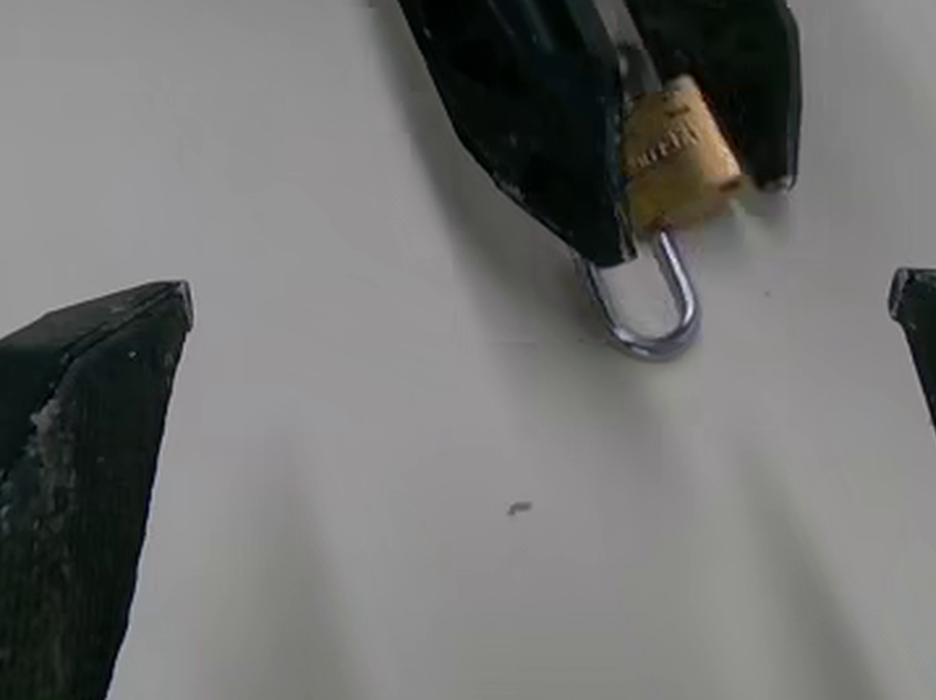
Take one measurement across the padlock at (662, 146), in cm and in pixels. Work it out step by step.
Physical size: about 2.6 cm
Edges: (638, 97), (700, 220)
Apparent size = sqrt((700 - 638)^2 + (220 - 97)^2) = 138 px
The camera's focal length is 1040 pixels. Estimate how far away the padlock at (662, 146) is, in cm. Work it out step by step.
Distance = focal length * physical size / apparent size = 1040 * 2.6 / 138 = 19.6 cm
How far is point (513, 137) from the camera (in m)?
0.164
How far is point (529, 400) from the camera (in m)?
0.179
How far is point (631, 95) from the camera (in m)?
0.208
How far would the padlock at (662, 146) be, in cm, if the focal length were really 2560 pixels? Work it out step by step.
Distance = focal length * physical size / apparent size = 2560 * 2.6 / 138 = 48.2 cm
